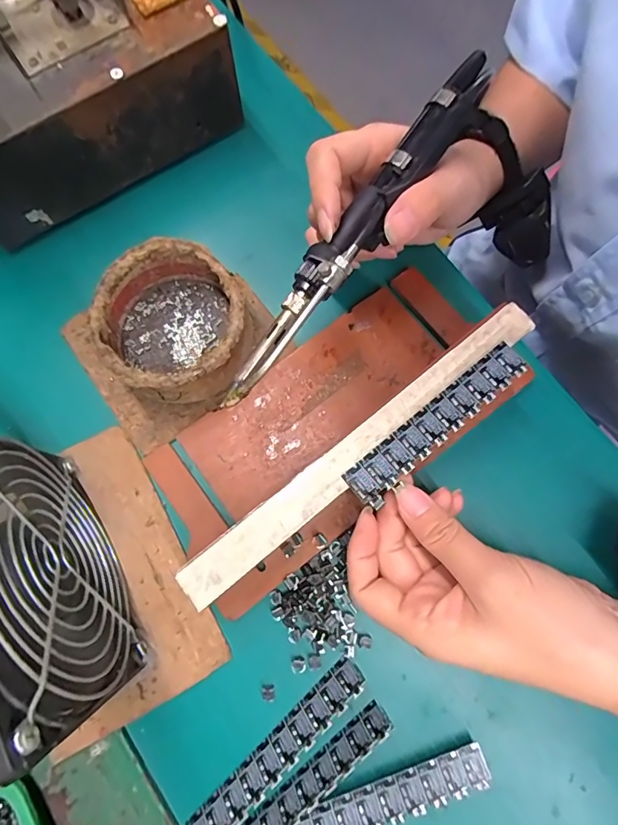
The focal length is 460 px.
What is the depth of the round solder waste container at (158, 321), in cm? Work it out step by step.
Edge pixels: (170, 238), (170, 403)
Physical size across the view ≈ 9.4 cm
Size in the image = 403 − 238 = 165 px
Distance from the camera = focal length × physical size ÷ size in the image = 460 × 9.4 ÷ 165 = 26.2 cm
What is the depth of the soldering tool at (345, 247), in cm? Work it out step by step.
Edge pixels: (488, 73), (223, 402)
Physical size across the view ≈ 19.8 cm
Size in the image = √((488 − 223)² + (402 − 73)²) = 422 px
Distance from the camera = focal length × physical size ÷ size in the image = 460 × 19.8 ÷ 422 = 21.6 cm
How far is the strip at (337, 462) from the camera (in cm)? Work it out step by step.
Edge pixels: (191, 603), (532, 327)
Physical size across the view ≈ 21.8 cm
Size in the image = √((532 − 191)² + (603 − 327)²) = 439 px
Distance from the camera = focal length × physical size ÷ size in the image = 460 × 21.8 ÷ 439 = 22.8 cm
